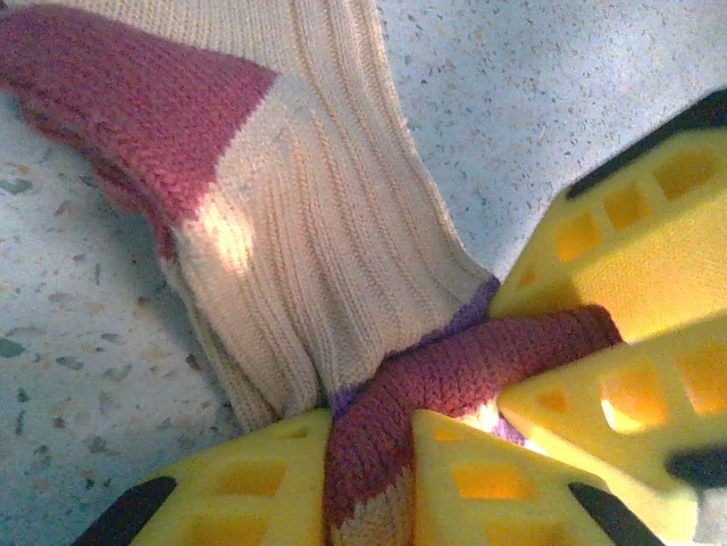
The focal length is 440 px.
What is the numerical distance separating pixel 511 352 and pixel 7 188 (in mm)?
98

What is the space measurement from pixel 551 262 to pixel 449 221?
0.027 metres

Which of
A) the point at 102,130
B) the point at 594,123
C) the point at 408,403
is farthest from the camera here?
the point at 594,123

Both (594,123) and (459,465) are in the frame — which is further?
(594,123)

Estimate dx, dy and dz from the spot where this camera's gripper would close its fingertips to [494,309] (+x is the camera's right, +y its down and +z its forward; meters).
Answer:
(0.031, -0.025, 0.015)

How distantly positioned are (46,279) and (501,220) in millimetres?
129

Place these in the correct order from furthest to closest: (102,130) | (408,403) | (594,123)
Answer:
(594,123), (408,403), (102,130)

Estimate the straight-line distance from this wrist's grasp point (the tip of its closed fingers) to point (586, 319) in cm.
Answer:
5.6

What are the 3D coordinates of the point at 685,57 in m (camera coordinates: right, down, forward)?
(0.223, -0.149, 0.303)

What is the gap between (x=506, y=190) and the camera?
155mm

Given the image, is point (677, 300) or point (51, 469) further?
point (677, 300)

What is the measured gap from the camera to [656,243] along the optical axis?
0.293ft

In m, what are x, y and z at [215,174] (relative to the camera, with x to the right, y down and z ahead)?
(-0.023, -0.015, 0.070)

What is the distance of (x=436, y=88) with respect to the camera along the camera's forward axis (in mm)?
140

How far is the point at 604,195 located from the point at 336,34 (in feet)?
0.243

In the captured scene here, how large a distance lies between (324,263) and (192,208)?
0.030 meters

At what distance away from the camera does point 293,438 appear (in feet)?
0.253

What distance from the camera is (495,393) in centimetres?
9.2

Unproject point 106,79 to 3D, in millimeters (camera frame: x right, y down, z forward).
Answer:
(-39, -29, 67)

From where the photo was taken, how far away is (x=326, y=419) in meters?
0.084

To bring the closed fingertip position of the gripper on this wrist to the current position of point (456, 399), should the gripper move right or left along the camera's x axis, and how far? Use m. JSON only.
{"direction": "right", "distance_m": 0.017}

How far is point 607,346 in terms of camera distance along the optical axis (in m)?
0.099

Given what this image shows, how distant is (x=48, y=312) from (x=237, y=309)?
0.031 m

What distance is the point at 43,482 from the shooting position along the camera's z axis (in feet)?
0.229

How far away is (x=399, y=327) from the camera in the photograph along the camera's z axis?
0.093 meters

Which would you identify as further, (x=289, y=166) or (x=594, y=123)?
(x=594, y=123)

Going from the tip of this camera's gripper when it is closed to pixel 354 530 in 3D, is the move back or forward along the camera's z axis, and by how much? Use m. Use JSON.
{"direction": "back", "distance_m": 0.022}
